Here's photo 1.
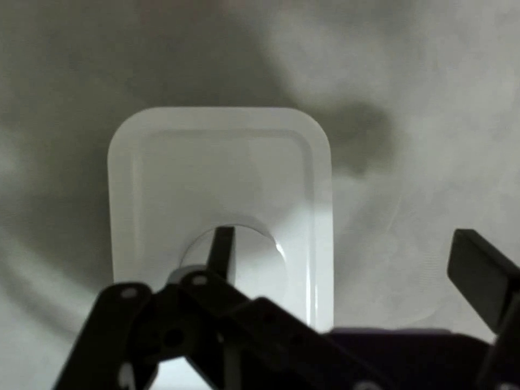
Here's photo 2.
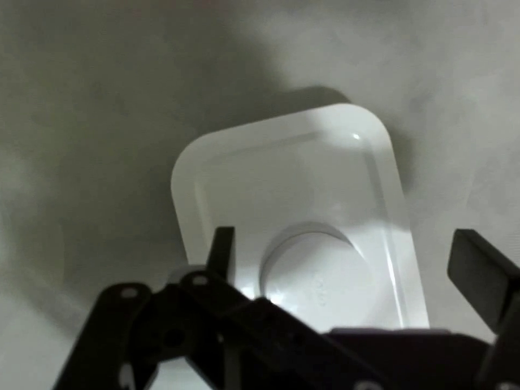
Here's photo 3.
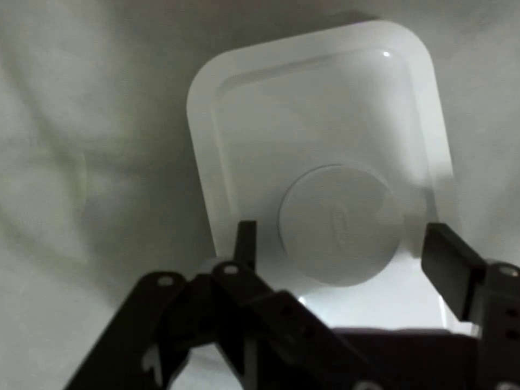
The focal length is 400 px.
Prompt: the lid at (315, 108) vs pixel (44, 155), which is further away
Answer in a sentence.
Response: The more distant is pixel (44, 155).

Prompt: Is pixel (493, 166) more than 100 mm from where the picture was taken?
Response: yes

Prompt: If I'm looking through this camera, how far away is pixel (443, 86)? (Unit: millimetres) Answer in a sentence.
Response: The camera is 198 mm from pixel (443, 86).

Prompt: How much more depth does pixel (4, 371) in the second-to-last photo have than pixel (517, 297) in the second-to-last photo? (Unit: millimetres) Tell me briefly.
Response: 104 mm farther.

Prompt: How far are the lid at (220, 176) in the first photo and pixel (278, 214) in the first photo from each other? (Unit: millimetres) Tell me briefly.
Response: Just about 34 mm.

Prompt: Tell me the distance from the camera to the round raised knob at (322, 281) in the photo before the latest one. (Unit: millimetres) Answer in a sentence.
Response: The round raised knob at (322, 281) in the photo before the latest one sits about 185 mm away.

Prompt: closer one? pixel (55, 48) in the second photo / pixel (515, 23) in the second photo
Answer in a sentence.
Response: Pixel (55, 48) in the second photo is closest.

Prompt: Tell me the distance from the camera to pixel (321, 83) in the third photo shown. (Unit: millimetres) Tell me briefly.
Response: 169 mm.

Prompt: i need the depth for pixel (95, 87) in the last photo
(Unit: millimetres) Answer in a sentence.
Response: It's about 198 mm away.

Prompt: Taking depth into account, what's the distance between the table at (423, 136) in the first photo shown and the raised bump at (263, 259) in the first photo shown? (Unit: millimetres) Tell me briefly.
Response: Somewhere around 136 mm.

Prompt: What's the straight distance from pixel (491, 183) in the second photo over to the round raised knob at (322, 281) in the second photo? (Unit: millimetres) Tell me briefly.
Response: About 129 mm.

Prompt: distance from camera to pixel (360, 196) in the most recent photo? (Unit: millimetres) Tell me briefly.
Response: Close to 168 mm.

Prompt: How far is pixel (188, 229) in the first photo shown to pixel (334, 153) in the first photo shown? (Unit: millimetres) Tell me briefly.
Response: Around 99 mm, point to point.

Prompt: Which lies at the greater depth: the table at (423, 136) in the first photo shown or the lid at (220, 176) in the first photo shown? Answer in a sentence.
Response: I'd go with the table.

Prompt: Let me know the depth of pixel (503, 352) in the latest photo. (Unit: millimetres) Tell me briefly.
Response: Roughly 78 mm from the viewpoint.

